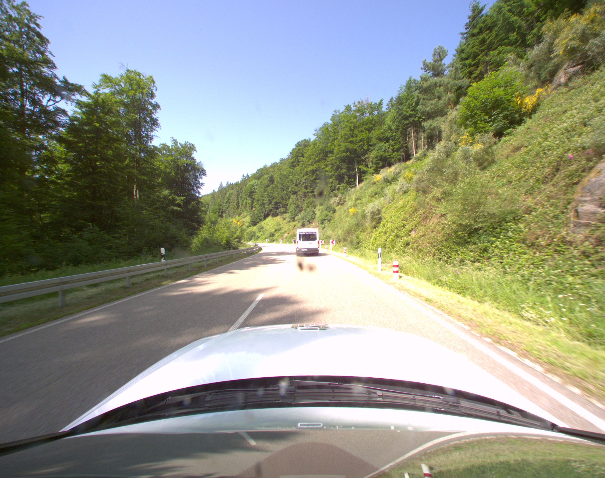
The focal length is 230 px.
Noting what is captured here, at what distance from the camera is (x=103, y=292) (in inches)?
267

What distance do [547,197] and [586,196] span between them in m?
1.68

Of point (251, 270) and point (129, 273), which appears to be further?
point (251, 270)

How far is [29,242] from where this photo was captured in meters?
8.58

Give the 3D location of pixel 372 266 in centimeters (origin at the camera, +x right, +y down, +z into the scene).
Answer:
(331, 146, 1139)

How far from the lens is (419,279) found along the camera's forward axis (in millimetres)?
8249

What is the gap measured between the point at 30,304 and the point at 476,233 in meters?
14.2

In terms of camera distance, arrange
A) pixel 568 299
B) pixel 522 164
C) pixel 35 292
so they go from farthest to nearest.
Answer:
1. pixel 522 164
2. pixel 35 292
3. pixel 568 299

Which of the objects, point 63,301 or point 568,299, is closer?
point 568,299

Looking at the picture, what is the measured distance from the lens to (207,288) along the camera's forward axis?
7.42m

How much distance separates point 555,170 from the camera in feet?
24.6

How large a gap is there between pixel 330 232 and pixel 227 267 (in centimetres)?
3055

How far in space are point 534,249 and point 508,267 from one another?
81cm

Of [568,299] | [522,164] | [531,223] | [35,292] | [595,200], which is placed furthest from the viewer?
[522,164]

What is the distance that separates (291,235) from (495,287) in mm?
63493

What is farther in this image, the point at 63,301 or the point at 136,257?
the point at 136,257

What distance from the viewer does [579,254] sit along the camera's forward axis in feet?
17.7

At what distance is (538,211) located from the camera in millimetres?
6822

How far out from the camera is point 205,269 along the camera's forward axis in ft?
39.7

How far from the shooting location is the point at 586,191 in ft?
18.1

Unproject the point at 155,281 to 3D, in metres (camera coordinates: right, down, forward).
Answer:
(-5.71, 1.64, 8.56)

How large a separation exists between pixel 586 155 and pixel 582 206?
1936mm

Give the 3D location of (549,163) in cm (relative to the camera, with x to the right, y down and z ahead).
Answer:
(846, -256, 789)
